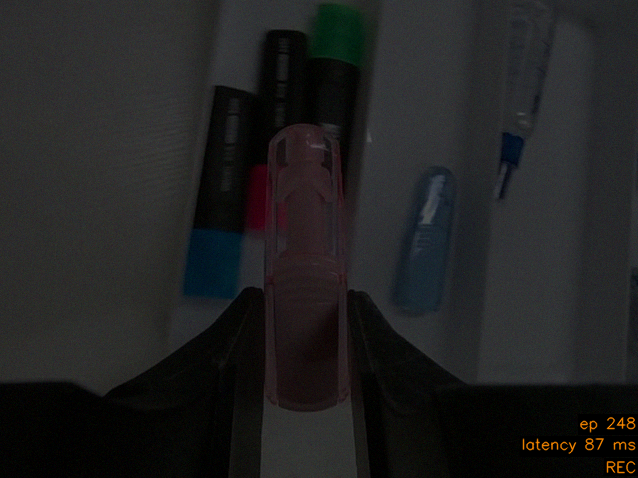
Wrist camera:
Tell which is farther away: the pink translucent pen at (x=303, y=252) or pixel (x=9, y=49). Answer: Pixel (x=9, y=49)
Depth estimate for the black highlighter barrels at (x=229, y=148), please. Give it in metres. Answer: Roughly 0.234 m
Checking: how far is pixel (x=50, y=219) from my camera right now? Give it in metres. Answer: Roughly 0.220 m
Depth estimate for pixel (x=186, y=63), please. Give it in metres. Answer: Roughly 0.245 m
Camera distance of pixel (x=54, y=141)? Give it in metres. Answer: Roughly 0.223 m
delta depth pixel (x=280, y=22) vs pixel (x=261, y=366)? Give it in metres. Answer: Roughly 0.145 m
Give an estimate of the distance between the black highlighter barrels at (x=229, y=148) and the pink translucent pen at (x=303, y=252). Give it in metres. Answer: Roughly 0.110 m
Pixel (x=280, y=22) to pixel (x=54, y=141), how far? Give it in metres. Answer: Roughly 0.130 m
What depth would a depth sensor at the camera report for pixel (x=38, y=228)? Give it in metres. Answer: Roughly 0.218 m
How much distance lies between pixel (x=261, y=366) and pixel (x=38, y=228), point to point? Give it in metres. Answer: Roughly 0.156 m
